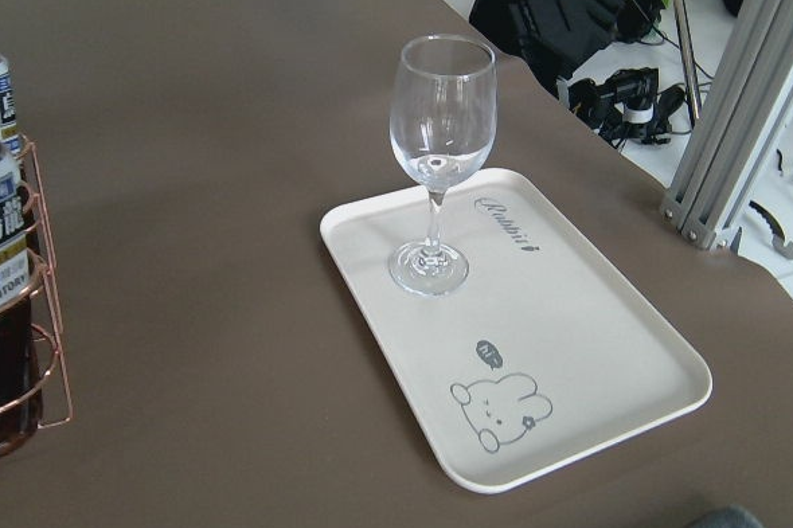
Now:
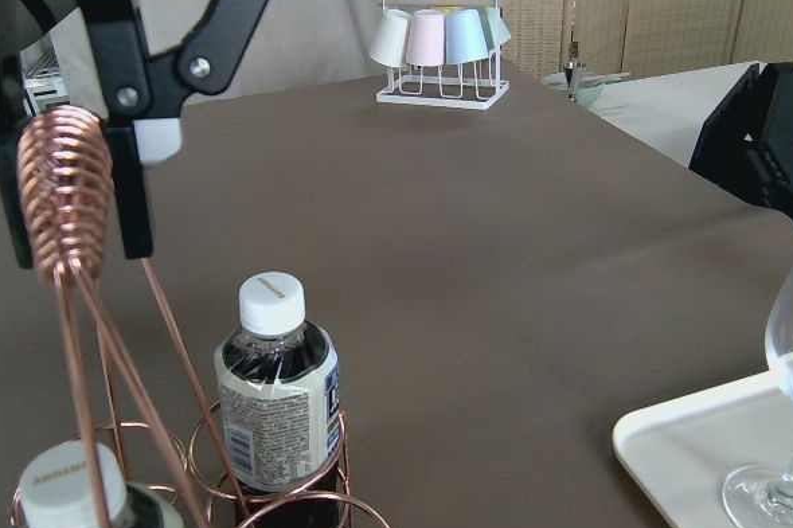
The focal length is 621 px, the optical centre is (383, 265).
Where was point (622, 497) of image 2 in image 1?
[319, 265]
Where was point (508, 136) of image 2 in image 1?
out of view
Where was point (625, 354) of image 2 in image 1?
[357, 167]
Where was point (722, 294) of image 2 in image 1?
hidden
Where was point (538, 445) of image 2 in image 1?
[266, 233]
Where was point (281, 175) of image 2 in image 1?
[89, 14]
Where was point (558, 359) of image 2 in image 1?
[302, 172]
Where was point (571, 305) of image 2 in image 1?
[327, 131]
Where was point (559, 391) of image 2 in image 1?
[295, 195]
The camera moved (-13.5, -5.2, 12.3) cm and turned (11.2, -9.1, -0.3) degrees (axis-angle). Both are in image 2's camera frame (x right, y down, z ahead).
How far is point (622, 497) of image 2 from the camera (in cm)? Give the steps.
Match in image 1: (319, 265)
Lens distortion: small
Corrected for the turn = (319, 265) rotated by (-11.2, 9.1, 0.3) degrees = (418, 388)
Parallax in x = 418 - 622 = -204 px
Pixels from centre = 418 - 383 = 35 px
Depth = (focal length * move right - pixels from centre * move ahead) / parallax = (621 * (-13.5) - 35 * 12.3) / (-204) = (-8383.5 - 430.5) / (-204) = -8814 / (-204) = 43.2 cm
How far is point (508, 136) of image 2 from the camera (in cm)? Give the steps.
Match in image 1: out of view, so can't triangulate
Depth: about 100.8 cm
